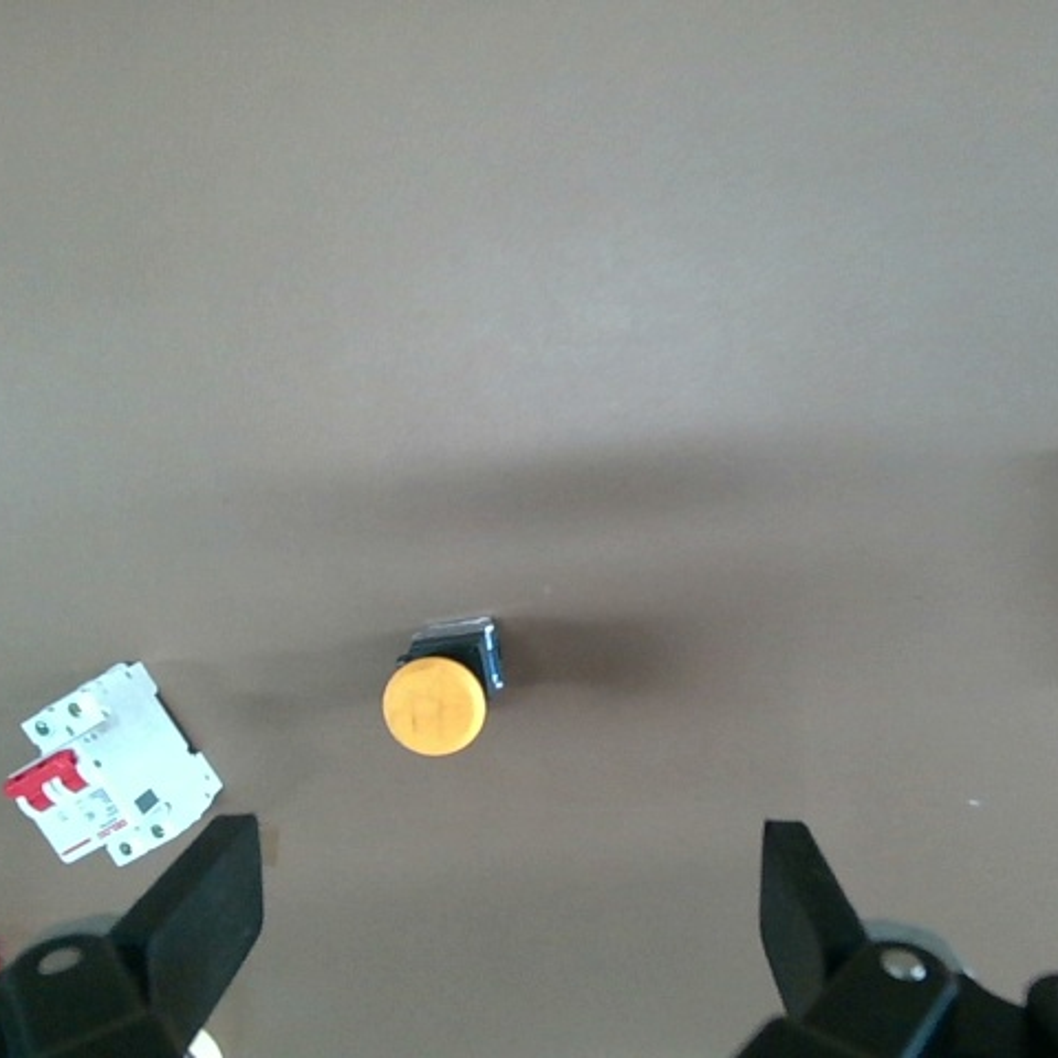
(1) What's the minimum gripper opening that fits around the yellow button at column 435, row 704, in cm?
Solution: 3.9 cm.
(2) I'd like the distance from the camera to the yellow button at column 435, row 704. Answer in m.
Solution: 0.324 m.
